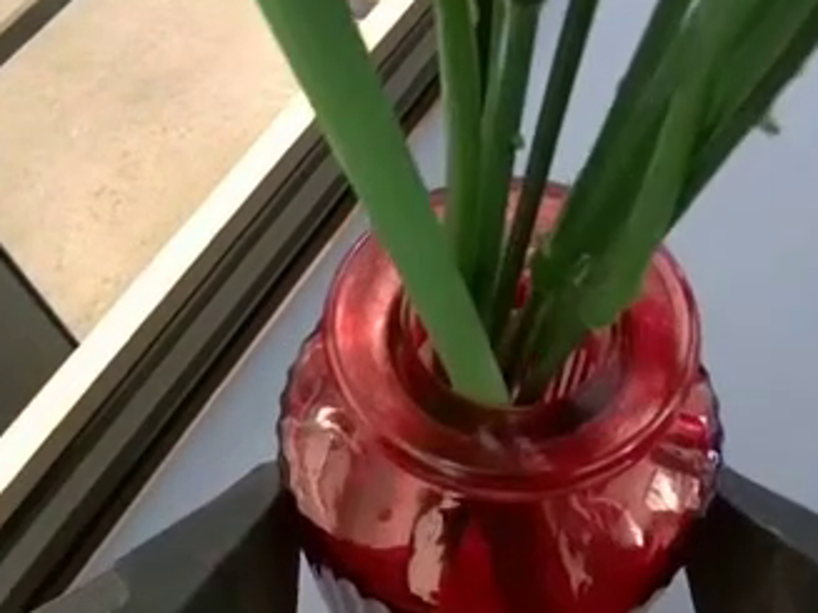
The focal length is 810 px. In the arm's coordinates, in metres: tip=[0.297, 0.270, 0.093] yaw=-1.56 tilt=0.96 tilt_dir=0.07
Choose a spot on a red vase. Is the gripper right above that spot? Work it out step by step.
Red vase: at (496, 519)
Where the gripper would land: (493, 506)
Offset right in the picture ≈ 0.000 m
Offset up in the picture ≈ -0.012 m
Picture right, in the arm's axes = (cos(yaw), sin(yaw)) = (cos(-1.56), sin(-1.56)) = (0.011, -1.000)
Picture up, in the arm's axes = (-sin(yaw), cos(yaw)) = (1.000, 0.011)
Move = offset right × picture right + offset up × picture up = 0.000 × (0.011, -1.000) + (-0.012) × (1.000, 0.011) = (-0.012, 0.000) m
Goal = tip + move = (0.297, 0.270) + (-0.012, 0.000) = (0.285, 0.270) m
Length of the move = √((-0.012)² + 0.000²) = 0.012 m
Lined up (within 0.02 m)? 0.012 < 0.02, so yes
